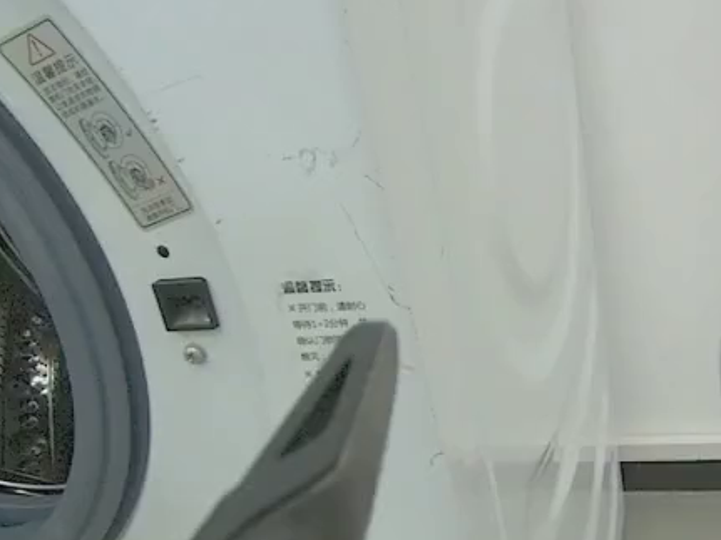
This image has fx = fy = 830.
Input: From where this photo was taken, how far away is the spot at [295, 316]?
Output: 30.7 cm
Input: dist the spot at [566, 76] to the spot at [460, 465]?
Output: 43.0 cm
Input: Between the spot at [295, 316] and the spot at [546, 437], how far is it?
Output: 24.7 cm
